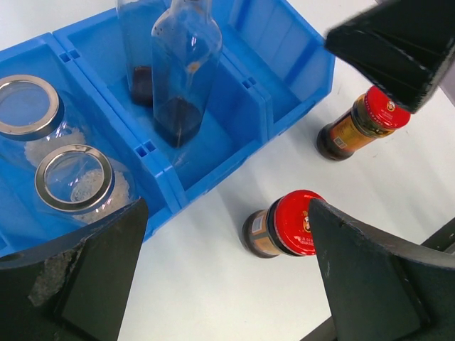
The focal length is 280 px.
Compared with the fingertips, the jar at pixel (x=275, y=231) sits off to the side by 1.9 in to the right.
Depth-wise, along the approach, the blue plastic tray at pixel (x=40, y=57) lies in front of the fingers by 8.2 in.
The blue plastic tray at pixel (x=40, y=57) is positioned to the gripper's left.
